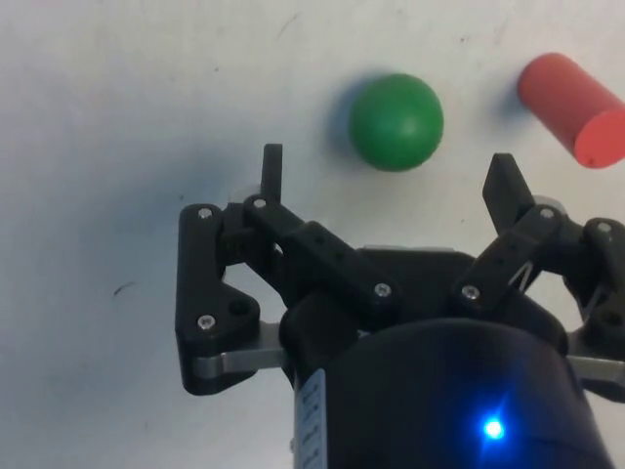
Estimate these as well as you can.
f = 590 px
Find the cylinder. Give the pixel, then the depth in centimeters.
(572,107), 25 centimetres
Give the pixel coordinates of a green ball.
(395,122)
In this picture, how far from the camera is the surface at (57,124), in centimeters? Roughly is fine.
~28 centimetres
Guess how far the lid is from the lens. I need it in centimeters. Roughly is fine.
no lid visible
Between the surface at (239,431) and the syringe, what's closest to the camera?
not in the image
